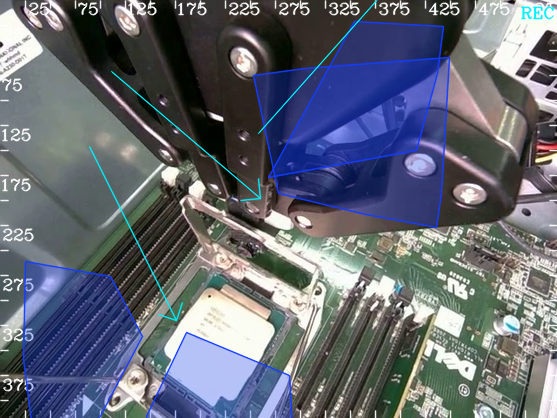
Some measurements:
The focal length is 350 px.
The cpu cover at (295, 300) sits 17.6 centimeters from the camera.
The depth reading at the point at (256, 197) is 12.0 centimeters.
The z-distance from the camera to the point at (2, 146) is 12.8 centimeters.
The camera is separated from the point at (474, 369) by 16.5 centimeters.
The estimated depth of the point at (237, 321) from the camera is 16.9 centimeters.
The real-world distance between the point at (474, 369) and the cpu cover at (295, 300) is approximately 9.2 centimeters.
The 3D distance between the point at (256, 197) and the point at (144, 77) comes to 5.3 centimeters.
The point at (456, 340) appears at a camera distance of 17.2 centimeters.
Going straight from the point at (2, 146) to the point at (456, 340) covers 21.7 centimeters.
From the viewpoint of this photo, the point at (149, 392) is 15.8 centimeters away.
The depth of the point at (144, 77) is 8.1 centimeters.
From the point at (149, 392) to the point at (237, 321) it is 5.0 centimeters.
